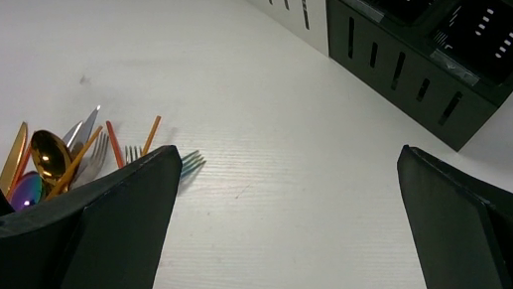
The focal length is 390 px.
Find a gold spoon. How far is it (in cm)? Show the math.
Location: (53, 158)
Endpoints: (38, 131), (61, 177)
Size in the image = sqrt((61 - 38)^2 + (177 - 131)^2) = 51 px
Actual size: about 5.8 cm
Distance from the camera = focal length * actual size / size in the image = 390 * 5.8 / 51 = 44.4 cm
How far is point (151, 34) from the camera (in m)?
0.55
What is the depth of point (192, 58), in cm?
52.4
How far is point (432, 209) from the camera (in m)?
0.11
